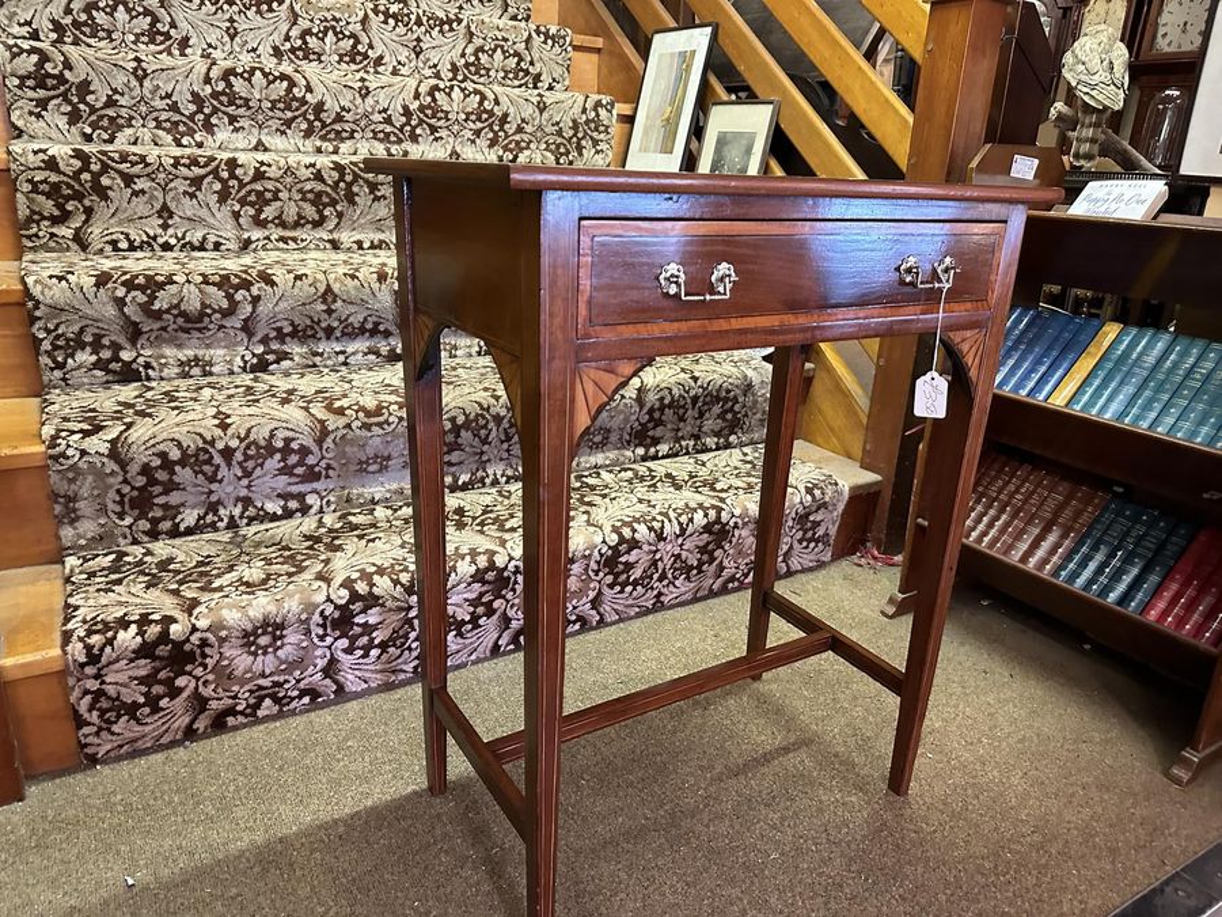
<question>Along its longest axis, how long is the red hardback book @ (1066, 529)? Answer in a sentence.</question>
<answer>Lengthwise, the red hardback book @ (1066, 529) comes in at around 0.19 meters.</answer>
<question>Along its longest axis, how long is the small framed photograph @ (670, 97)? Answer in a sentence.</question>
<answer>Lengthwise, the small framed photograph @ (670, 97) comes in at around 0.34 meters.</answer>
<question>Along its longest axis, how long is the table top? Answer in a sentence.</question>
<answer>Lengthwise, the table top comes in at around 0.74 meters.</answer>
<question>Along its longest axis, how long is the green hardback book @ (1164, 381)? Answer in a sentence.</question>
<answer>Lengthwise, the green hardback book @ (1164, 381) comes in at around 0.19 meters.</answer>
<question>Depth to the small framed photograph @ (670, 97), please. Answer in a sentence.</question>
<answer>The camera sees the small framed photograph @ (670, 97) at a depth of 2.43 meters.</answer>
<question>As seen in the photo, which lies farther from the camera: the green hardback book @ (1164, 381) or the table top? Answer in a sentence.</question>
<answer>As for the green hardback book @ (1164, 381) and the table top, the farther away is the green hardback book.</answer>
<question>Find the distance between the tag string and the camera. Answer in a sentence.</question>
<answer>The range from the camera to the tag string is 1.37 meters.</answer>
